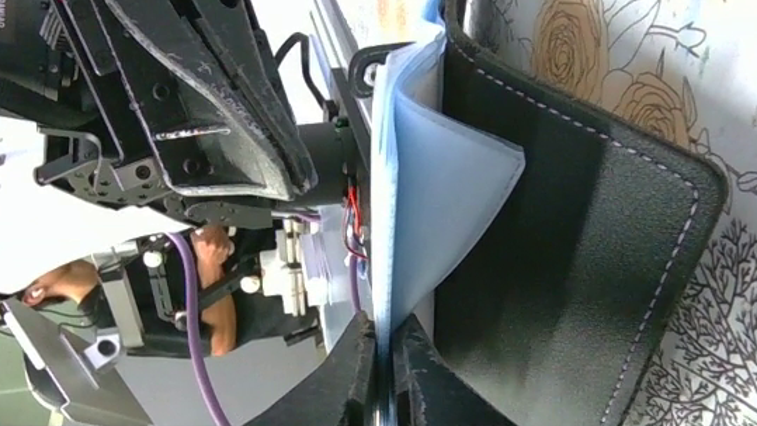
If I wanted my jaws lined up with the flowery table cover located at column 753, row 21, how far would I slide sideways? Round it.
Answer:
0.06m right.
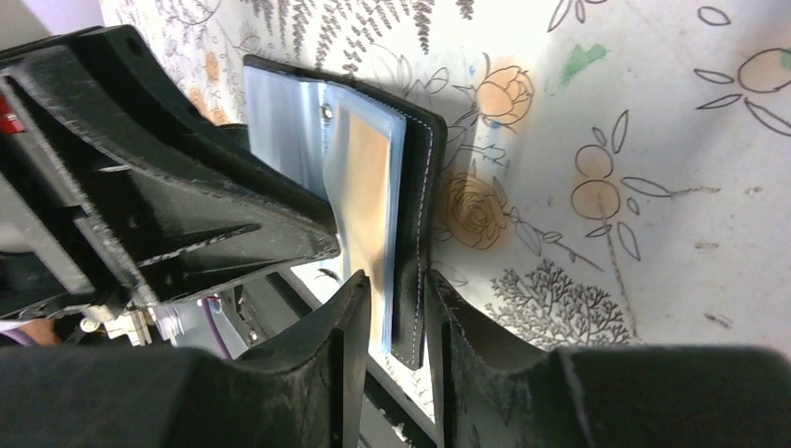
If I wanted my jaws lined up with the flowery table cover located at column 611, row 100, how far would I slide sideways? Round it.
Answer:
0.05m right.
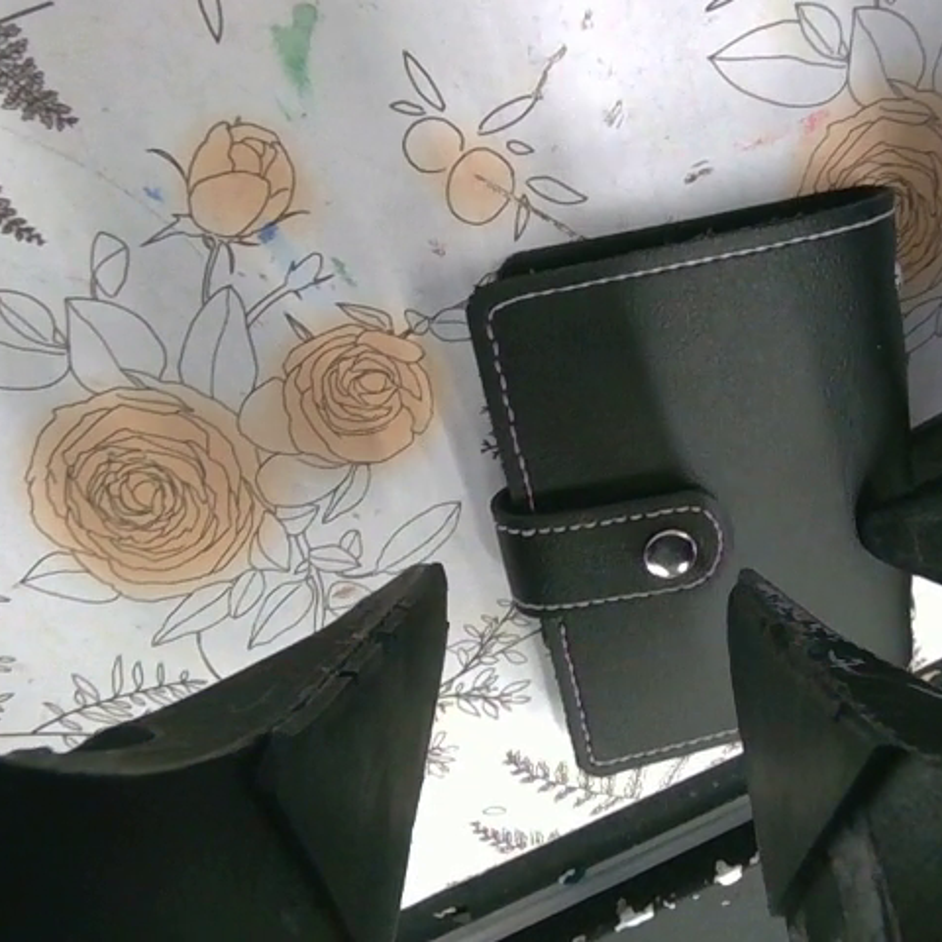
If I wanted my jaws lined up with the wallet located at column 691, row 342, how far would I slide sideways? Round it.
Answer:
0.02m right.
